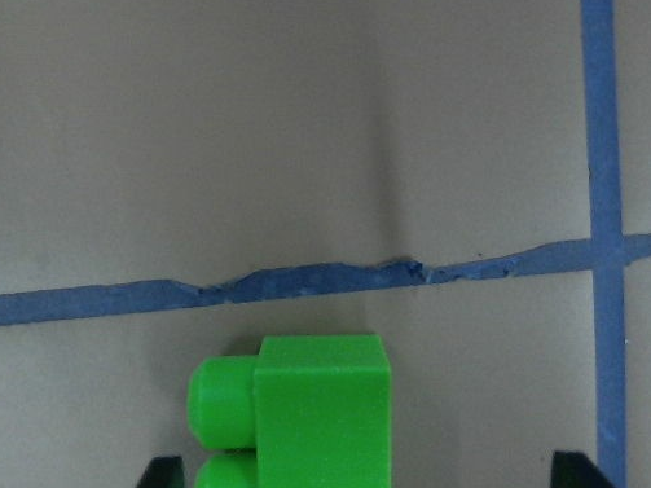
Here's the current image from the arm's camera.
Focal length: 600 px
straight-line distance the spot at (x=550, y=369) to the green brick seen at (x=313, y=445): 8.7 cm.
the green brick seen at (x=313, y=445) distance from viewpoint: 16.6 cm.
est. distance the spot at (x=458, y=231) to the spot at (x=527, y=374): 5.4 cm.
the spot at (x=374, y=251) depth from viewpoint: 19.3 cm.
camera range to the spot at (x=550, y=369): 20.1 cm.
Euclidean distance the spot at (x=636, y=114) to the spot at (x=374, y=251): 9.2 cm.
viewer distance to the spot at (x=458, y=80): 18.7 cm.
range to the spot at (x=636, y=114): 19.0 cm.
